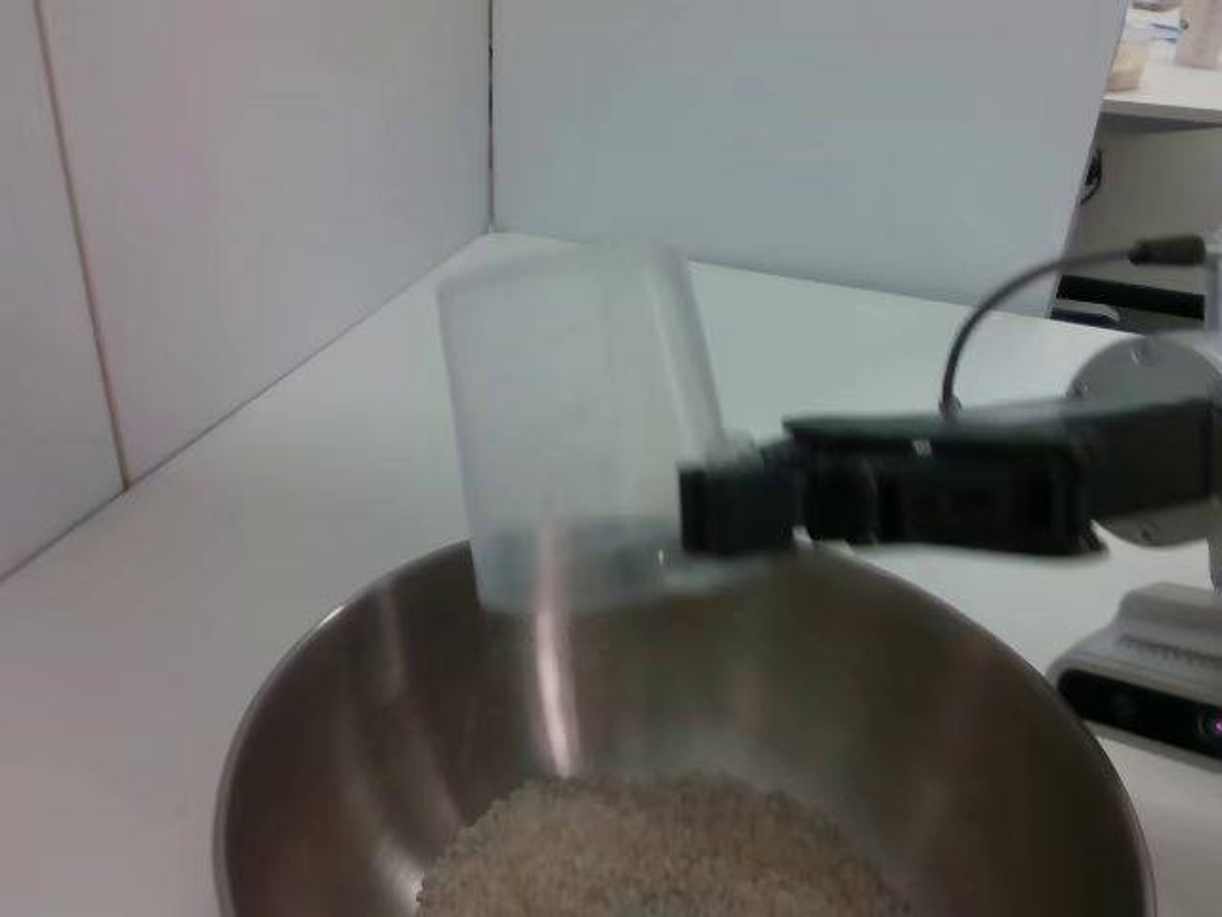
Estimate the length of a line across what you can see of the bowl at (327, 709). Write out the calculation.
Actual size ≈ 22.1 cm
Edge pixels: (239, 729), (1087, 729)
Size in pixels = 1087 - 239 = 848 px
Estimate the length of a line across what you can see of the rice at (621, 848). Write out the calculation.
Actual size ≈ 12.4 cm
Edge pixels: (451, 848), (848, 848)
Size in pixels = 848 - 451 = 397 px
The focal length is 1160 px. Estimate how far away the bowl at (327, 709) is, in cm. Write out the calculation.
Distance = focal length · actual size / size in pixels = 1160 · 22.1 / 848 = 30.2 cm
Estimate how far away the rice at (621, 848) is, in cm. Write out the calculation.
Distance = focal length · actual size / size in pixels = 1160 · 12.4 / 397 = 36.2 cm
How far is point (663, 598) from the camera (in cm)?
39.2
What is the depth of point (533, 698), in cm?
38.4
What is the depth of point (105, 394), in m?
0.516
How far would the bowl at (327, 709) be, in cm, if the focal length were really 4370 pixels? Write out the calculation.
Distance = focal length · actual size / size in pixels = 4370 · 22.1 / 848 = 113.9 cm
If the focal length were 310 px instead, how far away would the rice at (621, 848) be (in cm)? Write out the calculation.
Distance = focal length · actual size / size in pixels = 310 · 12.4 / 397 = 9.7 cm
